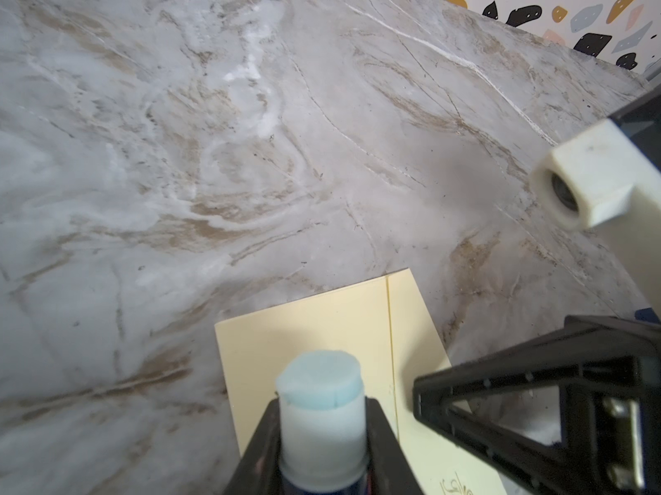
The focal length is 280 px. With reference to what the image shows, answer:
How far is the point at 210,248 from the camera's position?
13.4 centimetres

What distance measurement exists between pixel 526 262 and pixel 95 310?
25.3cm

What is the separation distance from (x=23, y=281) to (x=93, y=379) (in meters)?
0.047

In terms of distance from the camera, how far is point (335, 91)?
21.4 centimetres

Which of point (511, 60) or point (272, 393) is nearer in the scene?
point (272, 393)

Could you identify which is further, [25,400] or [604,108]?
[604,108]

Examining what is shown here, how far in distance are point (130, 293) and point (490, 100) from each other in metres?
0.335

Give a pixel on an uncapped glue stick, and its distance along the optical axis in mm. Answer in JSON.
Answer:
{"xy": [322, 432], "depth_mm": 65}

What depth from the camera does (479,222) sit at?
203 mm

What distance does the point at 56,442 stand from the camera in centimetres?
9.0

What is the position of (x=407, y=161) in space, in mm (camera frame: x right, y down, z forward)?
(56, -58, 206)

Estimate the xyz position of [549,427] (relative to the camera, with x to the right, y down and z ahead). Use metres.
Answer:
(0.122, 0.094, 0.151)

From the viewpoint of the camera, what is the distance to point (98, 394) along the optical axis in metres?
0.099

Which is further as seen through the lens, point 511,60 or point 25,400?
point 511,60

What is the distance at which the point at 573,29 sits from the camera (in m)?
0.430

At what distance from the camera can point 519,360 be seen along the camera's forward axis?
4.22 inches

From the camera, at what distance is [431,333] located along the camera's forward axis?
0.152 meters

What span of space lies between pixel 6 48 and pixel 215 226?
139mm
